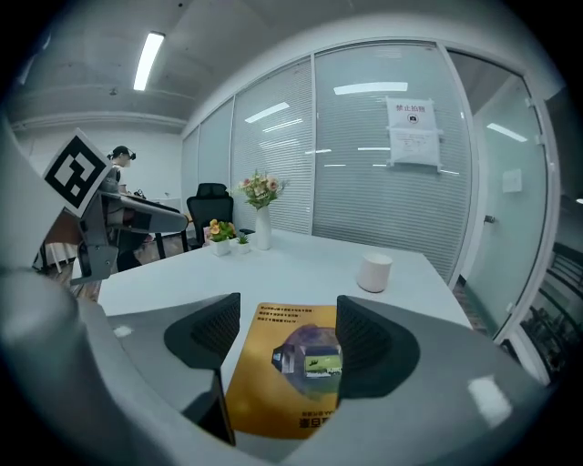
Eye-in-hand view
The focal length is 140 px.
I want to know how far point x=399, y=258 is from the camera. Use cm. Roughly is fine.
53 centimeters
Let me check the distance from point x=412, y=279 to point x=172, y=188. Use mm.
3855 millimeters
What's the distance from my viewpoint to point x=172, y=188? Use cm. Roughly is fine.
244 centimeters
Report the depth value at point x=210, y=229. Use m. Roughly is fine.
0.49 meters
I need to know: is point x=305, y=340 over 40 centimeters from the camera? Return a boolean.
false
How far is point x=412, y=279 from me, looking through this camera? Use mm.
357 millimeters
